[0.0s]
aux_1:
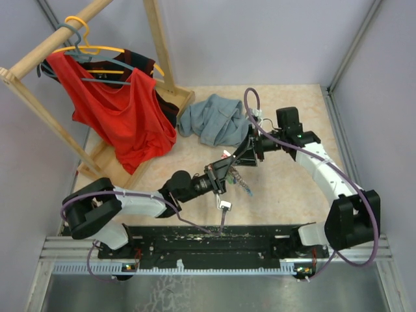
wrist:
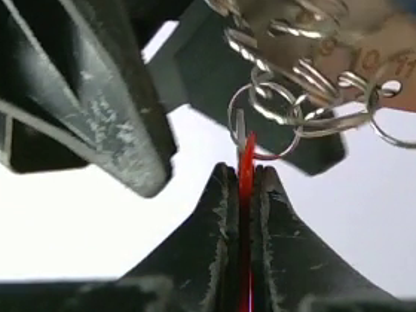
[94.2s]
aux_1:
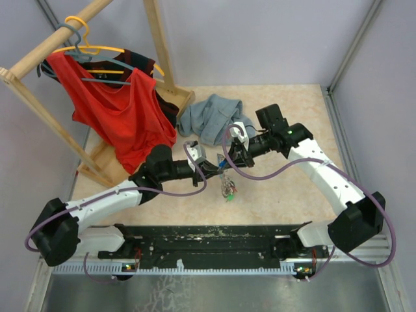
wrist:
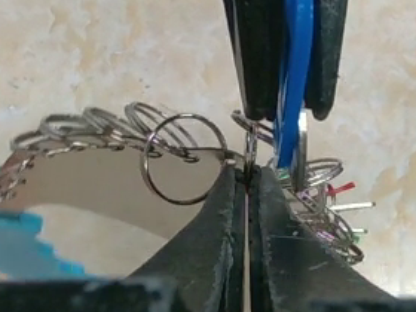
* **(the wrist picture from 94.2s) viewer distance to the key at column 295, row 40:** 9.6 cm.
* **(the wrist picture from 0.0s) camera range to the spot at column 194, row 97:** 20.0 cm.
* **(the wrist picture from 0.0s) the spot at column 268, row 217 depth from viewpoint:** 11.1 cm.
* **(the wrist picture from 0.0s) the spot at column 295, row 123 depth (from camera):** 15.9 cm.
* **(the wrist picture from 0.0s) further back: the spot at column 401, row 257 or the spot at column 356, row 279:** The spot at column 401, row 257.
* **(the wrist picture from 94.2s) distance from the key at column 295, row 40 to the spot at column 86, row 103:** 33.2 cm.
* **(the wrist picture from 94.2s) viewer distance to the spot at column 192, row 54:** 43.1 cm.
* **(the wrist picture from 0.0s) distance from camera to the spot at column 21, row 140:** 25.2 cm.
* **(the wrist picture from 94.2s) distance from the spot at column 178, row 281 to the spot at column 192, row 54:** 36.0 cm.
